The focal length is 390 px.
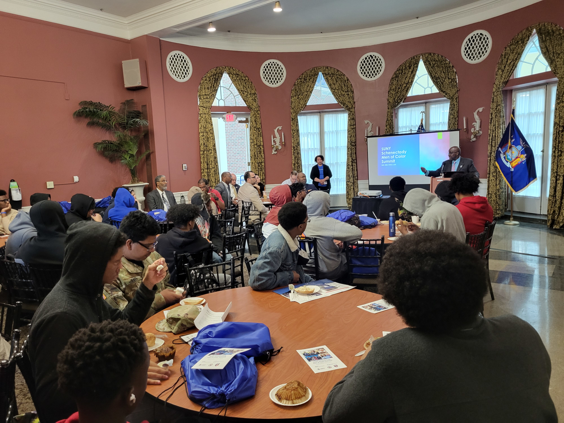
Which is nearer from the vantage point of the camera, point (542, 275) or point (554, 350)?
point (554, 350)

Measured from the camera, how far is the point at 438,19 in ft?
29.9

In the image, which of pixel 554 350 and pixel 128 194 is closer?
pixel 554 350

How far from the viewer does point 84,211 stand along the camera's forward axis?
4.00 meters

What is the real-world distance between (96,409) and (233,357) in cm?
61

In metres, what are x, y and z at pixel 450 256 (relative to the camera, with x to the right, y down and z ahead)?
(0.44, 0.12, 1.01)

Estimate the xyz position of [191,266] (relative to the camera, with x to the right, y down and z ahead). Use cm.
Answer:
(-78, 47, 336)

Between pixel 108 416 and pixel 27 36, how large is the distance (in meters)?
8.07

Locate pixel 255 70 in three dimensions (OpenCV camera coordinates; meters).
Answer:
(-0.69, -3.66, 10.15)

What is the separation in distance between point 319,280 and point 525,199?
747cm

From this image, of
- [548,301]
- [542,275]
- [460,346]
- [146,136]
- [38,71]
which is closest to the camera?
[460,346]

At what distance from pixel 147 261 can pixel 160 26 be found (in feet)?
22.7

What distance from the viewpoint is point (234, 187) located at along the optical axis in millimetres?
8727

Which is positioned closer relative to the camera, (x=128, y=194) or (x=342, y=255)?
(x=342, y=255)

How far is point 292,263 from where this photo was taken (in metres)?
2.86

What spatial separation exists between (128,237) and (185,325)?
757 millimetres

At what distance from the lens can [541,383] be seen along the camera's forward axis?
999 millimetres

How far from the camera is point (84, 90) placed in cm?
777

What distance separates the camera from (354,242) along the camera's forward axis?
3639 mm

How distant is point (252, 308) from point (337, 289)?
23.8 inches

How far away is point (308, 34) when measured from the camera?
33.8 feet

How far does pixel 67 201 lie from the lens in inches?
292

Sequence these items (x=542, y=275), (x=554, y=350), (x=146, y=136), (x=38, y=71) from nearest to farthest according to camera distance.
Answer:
(x=554, y=350), (x=542, y=275), (x=38, y=71), (x=146, y=136)
